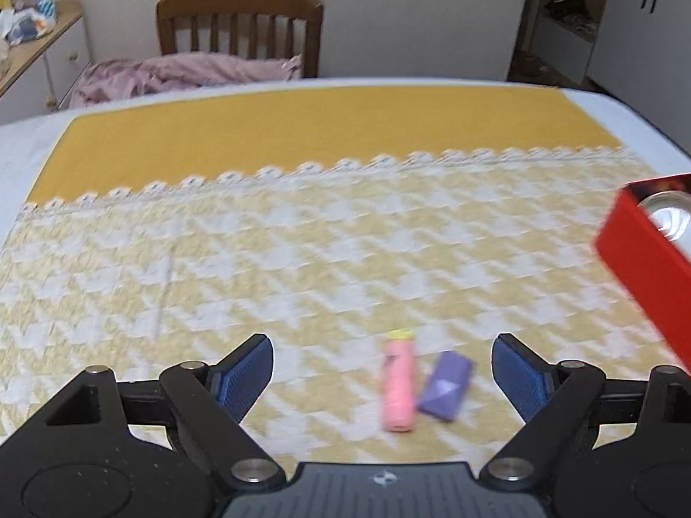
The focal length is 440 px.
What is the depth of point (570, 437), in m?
0.07
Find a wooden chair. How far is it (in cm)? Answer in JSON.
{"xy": [240, 26], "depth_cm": 96.6}
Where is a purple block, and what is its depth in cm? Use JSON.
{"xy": [446, 386], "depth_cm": 22.7}
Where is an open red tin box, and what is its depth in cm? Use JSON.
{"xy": [662, 298], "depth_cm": 27.4}
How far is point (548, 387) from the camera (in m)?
0.10
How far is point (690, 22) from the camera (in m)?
1.59
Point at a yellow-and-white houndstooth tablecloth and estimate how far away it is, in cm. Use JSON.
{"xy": [283, 257], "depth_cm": 30.3}
